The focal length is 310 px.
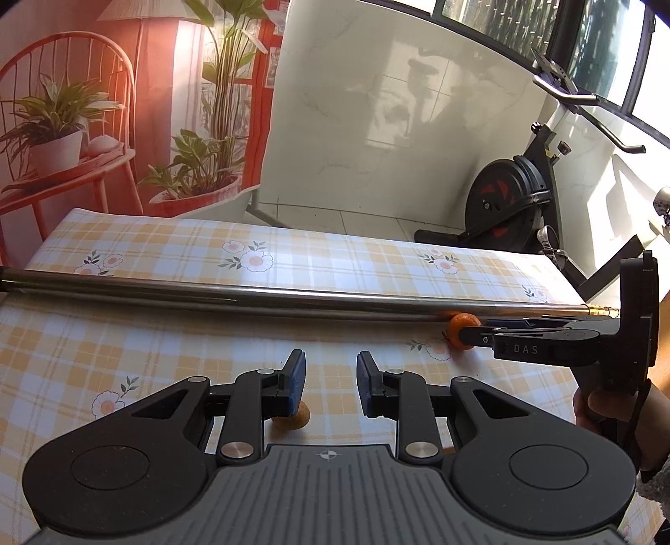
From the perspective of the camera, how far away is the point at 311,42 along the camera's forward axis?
3.096 ft

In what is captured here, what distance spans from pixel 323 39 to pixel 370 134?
473 mm

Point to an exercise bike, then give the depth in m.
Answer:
(515, 201), 1.036 m

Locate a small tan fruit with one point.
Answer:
(291,419)

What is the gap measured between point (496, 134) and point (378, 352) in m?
1.467

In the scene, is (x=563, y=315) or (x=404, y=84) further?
(x=404, y=84)

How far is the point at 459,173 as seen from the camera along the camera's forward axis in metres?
1.411

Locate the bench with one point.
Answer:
(168,336)

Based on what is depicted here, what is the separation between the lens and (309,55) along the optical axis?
0.980 metres

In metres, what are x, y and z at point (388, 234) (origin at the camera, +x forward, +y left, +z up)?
(1.439, -0.278, 0.230)

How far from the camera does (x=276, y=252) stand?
0.389m

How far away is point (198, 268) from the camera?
13.26 inches

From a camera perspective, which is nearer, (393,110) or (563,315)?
(563,315)

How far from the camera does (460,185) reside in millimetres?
1456

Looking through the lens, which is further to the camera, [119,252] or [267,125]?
[267,125]

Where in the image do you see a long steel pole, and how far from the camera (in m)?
(251, 296), 0.289 m

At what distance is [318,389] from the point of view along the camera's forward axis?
0.851 ft

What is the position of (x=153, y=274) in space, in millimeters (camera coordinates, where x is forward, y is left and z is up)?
(314, 198, 11)

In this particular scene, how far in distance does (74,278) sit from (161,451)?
30.2 cm

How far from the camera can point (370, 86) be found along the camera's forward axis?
1101 mm

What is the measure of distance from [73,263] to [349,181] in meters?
1.262
